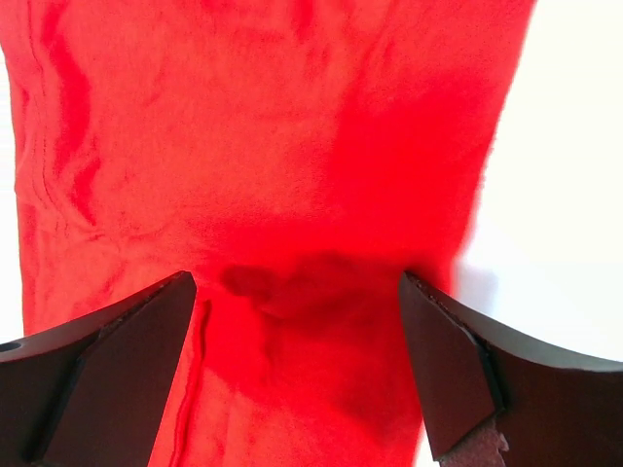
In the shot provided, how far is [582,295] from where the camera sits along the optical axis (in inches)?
5.72

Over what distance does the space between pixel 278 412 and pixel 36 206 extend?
0.555 ft

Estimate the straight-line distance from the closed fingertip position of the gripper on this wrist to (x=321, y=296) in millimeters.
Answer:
17

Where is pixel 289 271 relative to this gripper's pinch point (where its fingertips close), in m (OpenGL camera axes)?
(-0.003, 0.003, -0.011)

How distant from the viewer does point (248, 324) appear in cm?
17.6

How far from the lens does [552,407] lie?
0.057 metres

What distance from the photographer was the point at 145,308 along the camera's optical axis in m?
0.106

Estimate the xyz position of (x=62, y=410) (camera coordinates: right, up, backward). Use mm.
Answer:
(-47, -32, -72)

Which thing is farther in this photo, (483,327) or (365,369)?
(365,369)

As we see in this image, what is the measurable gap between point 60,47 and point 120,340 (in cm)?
16.5

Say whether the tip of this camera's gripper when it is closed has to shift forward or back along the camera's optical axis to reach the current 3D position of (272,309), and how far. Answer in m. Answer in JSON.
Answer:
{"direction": "forward", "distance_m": 0.021}

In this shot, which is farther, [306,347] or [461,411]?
[306,347]

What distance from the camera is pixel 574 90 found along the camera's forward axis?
13.5 centimetres

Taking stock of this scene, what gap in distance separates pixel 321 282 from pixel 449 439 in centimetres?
7.6

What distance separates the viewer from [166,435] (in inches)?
7.69

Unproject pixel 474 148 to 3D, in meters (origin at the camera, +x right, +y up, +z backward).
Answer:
(0.061, 0.034, -0.143)

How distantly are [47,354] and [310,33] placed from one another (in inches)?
5.31

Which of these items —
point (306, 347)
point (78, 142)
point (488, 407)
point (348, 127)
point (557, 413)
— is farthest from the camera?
point (78, 142)

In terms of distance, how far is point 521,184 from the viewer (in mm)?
145

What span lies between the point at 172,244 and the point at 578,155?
0.555 feet

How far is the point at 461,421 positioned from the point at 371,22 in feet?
0.435

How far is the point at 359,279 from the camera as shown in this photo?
0.155 meters

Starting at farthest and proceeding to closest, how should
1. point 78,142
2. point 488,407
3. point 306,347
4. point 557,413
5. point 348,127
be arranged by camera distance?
point 78,142, point 306,347, point 348,127, point 488,407, point 557,413

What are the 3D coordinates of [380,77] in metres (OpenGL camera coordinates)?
(0.025, 0.060, -0.140)

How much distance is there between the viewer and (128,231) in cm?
18.5

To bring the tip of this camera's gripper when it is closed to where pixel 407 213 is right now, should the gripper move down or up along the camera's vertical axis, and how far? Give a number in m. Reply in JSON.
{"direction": "up", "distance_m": 0.027}

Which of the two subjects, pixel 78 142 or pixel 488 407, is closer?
pixel 488 407
